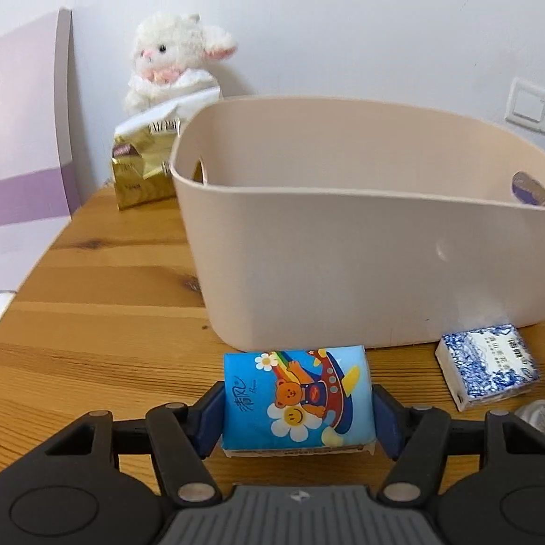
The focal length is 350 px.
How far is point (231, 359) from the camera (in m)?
0.141
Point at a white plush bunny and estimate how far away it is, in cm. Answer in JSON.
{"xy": [170, 49], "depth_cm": 34.6}
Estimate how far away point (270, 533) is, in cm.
5.0
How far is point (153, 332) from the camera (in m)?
0.228
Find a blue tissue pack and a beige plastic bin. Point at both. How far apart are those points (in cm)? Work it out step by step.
Blue tissue pack: at (295, 401), depth ≈ 13.2 cm
Beige plastic bin: at (337, 221), depth ≈ 13.5 cm
Gap in the image plane ≈ 7.2 cm
Depth gap = 13.5 - 13.2 = 0.3 cm
Straight-line distance = √(gap in the image plane² + depth gap²) = √(7.2² + 0.3²) = 7.2 cm
